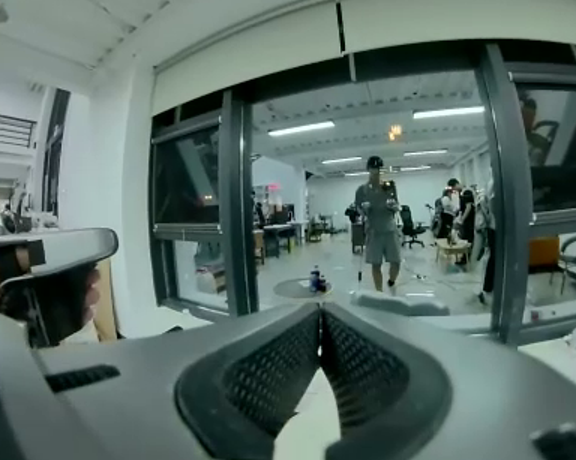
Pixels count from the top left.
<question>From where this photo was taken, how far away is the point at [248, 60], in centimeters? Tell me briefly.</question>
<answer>Seen from the camera, the point at [248, 60] lies at a depth of 123.5 centimeters.</answer>
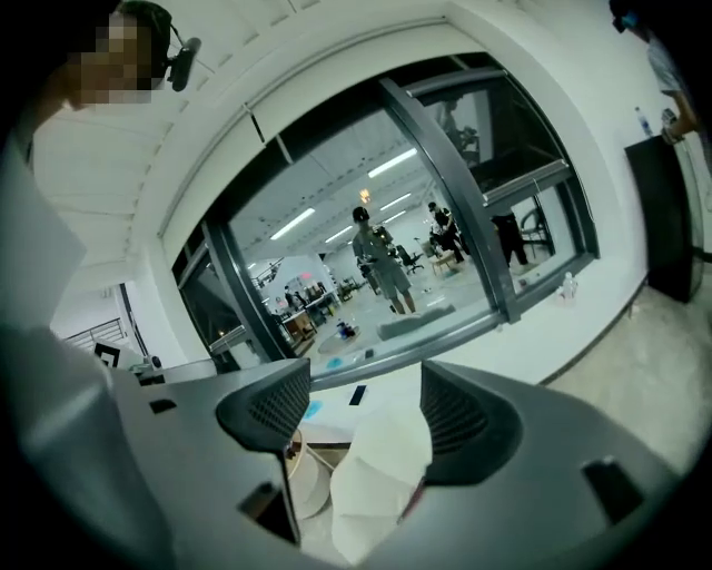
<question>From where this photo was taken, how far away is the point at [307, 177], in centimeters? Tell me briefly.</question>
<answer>Seen from the camera, the point at [307, 177] lies at a depth of 254.3 centimeters.</answer>
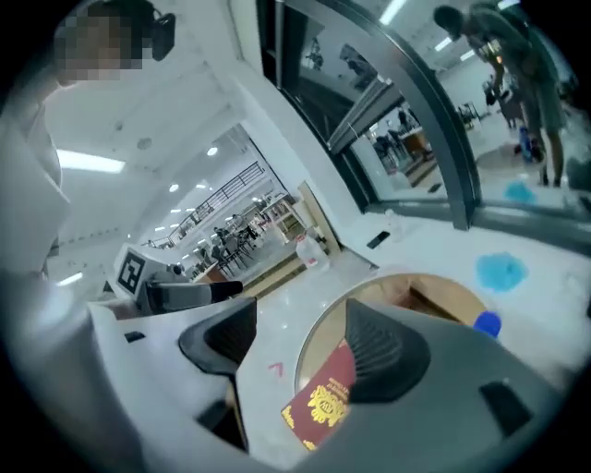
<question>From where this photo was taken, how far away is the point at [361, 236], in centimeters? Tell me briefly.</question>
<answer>Seen from the camera, the point at [361, 236] lies at a depth of 99.2 centimeters.</answer>
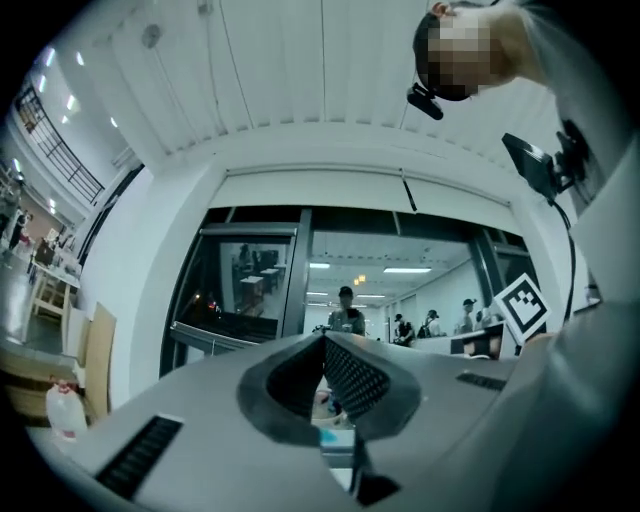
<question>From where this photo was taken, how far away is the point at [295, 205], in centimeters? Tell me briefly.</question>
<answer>Seen from the camera, the point at [295, 205] lies at a depth of 107.6 centimeters.</answer>
